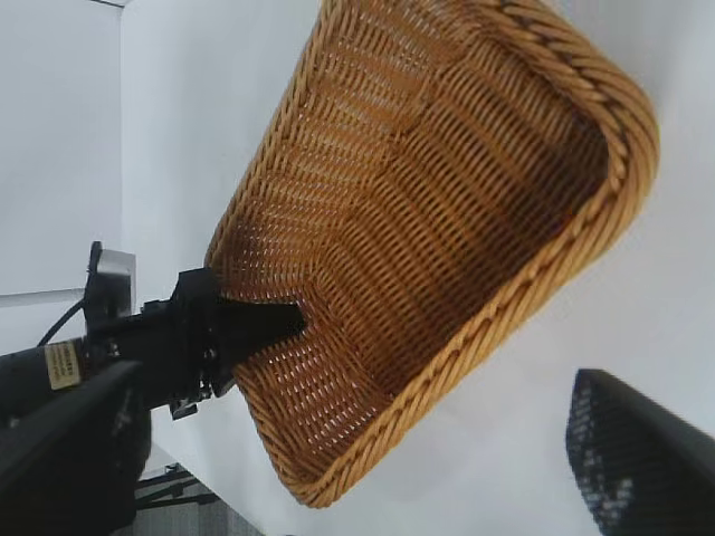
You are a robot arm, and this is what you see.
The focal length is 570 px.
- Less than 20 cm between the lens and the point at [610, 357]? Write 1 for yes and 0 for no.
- 0
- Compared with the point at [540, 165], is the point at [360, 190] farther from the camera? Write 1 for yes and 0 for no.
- 1
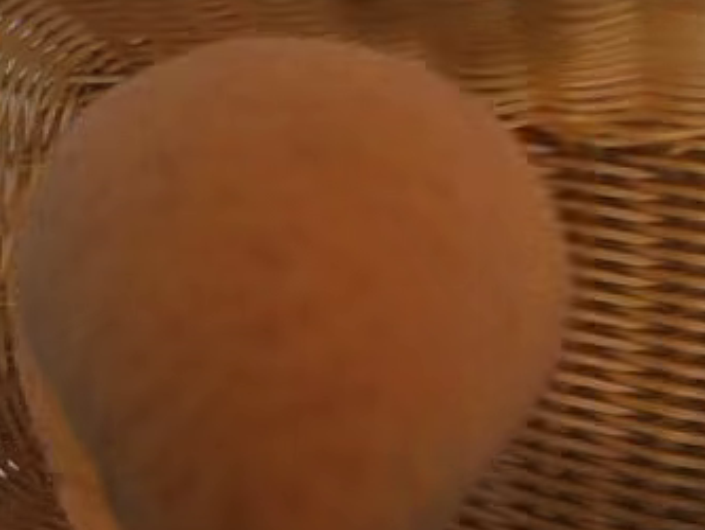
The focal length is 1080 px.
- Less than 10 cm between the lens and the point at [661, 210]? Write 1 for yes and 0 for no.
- 0
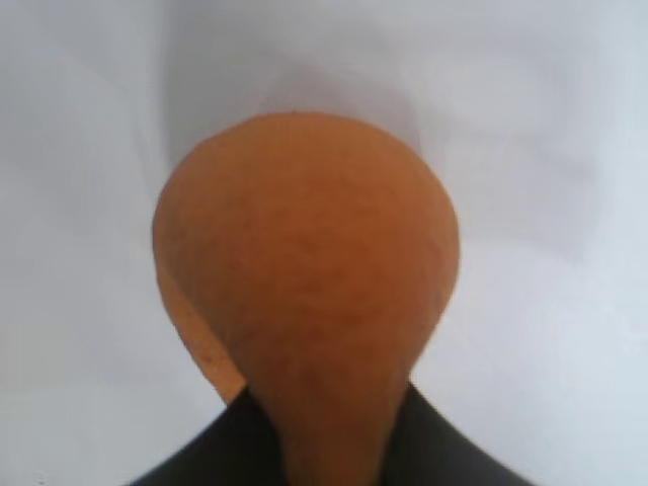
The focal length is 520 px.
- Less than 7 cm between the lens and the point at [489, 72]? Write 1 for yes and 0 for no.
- 0
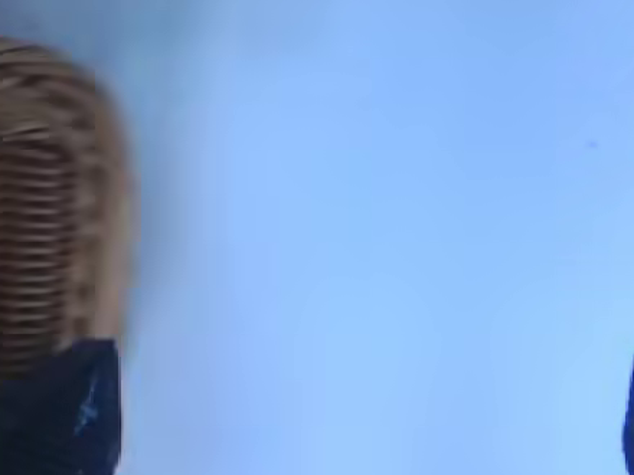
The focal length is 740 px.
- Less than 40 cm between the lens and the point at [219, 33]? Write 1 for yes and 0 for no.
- 1
